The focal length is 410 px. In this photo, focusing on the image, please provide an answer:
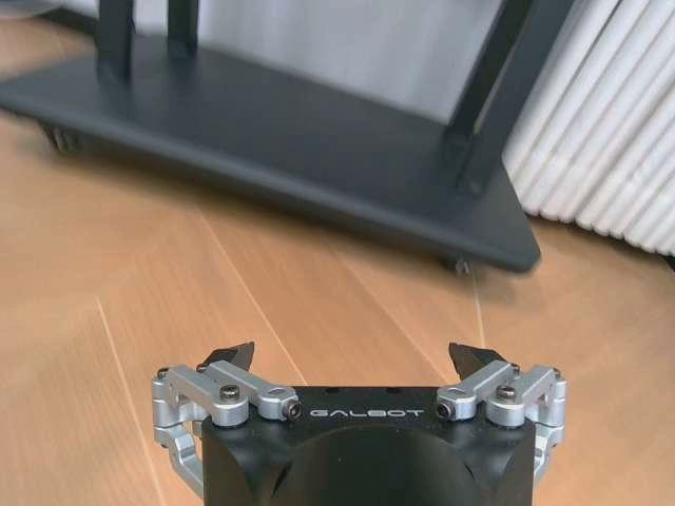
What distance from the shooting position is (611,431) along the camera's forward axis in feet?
1.40

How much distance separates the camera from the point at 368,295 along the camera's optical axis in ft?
1.64

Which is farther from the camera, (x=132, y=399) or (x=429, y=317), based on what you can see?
(x=429, y=317)

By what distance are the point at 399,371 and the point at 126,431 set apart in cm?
25.1

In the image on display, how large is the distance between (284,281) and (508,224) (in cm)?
30.4

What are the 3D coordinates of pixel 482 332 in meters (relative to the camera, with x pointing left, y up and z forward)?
(-0.182, -0.094, 0.502)

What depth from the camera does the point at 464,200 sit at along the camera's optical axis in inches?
21.98

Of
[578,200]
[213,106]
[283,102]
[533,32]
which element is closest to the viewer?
[533,32]

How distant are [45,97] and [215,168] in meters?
0.22

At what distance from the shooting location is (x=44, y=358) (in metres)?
0.33

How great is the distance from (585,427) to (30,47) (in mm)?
1071

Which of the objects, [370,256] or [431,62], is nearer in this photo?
[370,256]

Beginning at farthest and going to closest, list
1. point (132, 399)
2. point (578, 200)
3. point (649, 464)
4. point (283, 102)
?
1. point (578, 200)
2. point (283, 102)
3. point (649, 464)
4. point (132, 399)

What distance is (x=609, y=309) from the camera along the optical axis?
60.8cm

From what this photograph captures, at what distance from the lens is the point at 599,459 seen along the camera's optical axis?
1.294 ft

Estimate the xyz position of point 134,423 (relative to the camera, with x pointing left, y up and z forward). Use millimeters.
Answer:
(152, -128, 312)

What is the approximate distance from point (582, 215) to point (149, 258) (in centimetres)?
70.8

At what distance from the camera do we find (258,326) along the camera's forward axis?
420mm

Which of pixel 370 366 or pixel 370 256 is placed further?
pixel 370 256

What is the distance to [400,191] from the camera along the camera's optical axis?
52.9 cm

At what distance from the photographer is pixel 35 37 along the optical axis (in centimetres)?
81.5

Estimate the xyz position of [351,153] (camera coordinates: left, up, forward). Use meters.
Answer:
(-0.026, 0.142, 0.574)

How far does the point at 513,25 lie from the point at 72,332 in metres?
0.70
